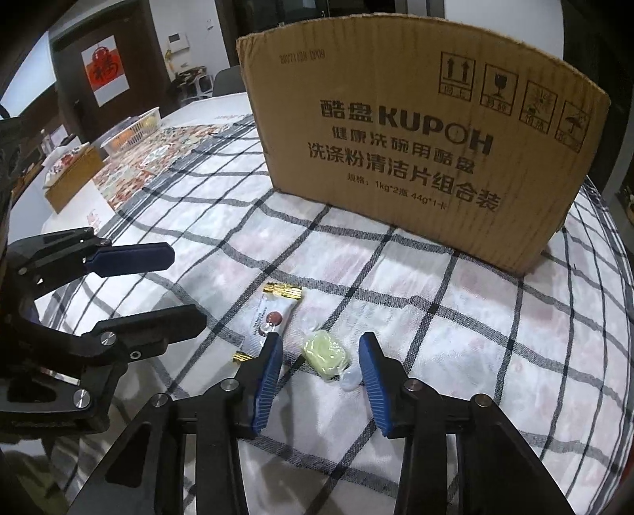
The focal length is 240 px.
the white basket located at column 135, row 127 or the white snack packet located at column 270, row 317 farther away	white basket
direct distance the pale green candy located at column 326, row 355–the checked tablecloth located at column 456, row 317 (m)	0.08
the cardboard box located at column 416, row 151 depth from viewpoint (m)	0.12
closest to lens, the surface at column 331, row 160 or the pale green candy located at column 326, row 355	pale green candy located at column 326, row 355
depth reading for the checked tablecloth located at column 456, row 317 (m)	0.13
